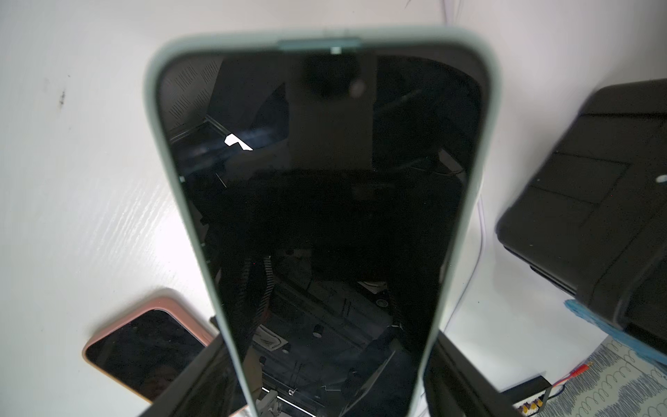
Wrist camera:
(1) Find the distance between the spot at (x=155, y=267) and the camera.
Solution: 180 mm
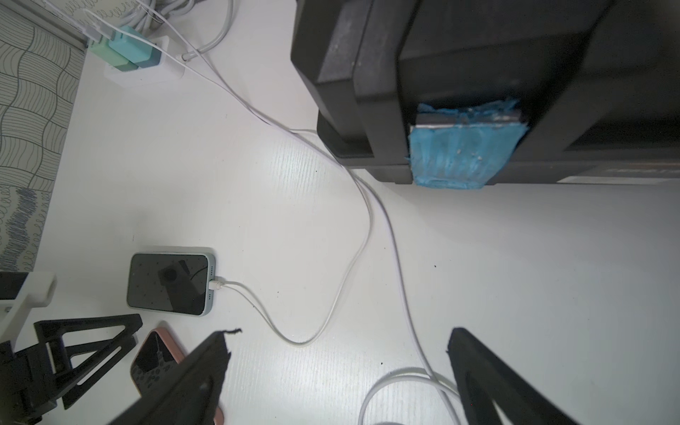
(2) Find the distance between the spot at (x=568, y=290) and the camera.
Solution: 191 mm
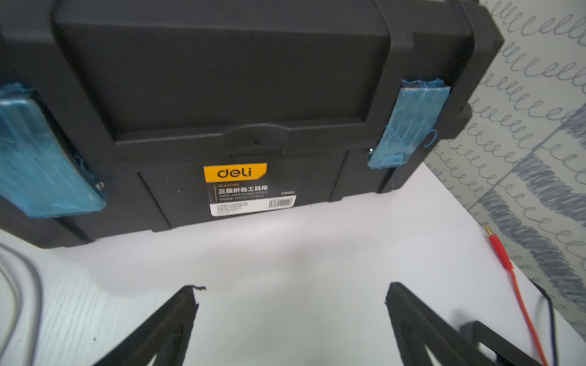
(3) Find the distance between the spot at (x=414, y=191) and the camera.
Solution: 287 mm
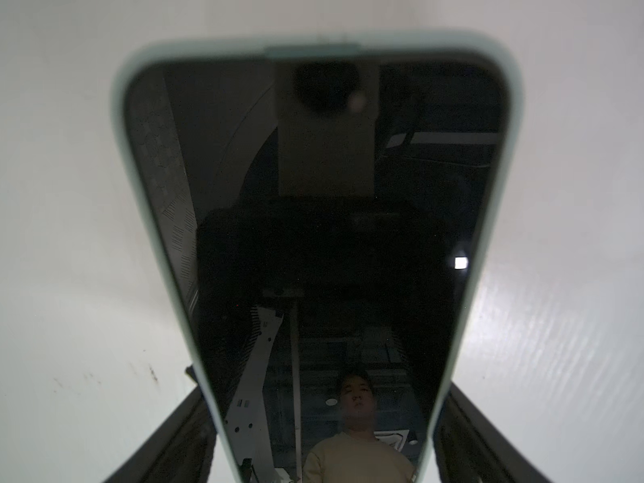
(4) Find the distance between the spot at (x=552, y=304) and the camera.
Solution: 86 mm
